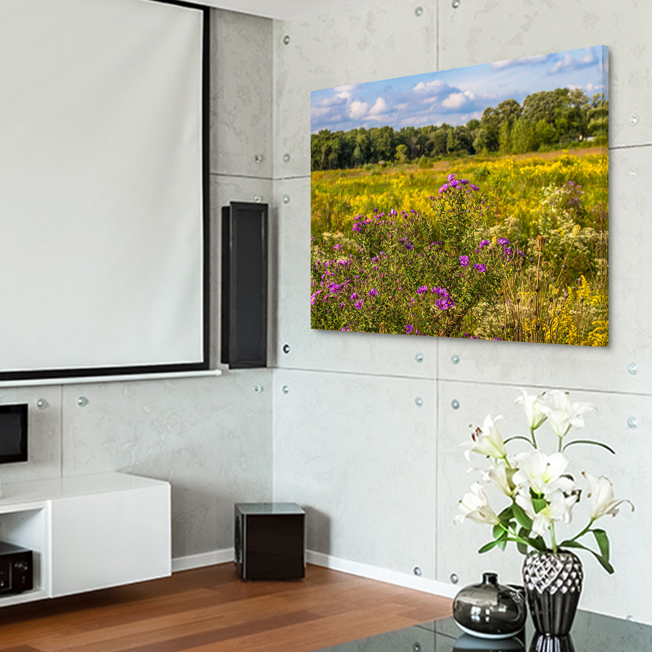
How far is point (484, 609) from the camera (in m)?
2.64
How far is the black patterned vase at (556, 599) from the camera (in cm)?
249.0
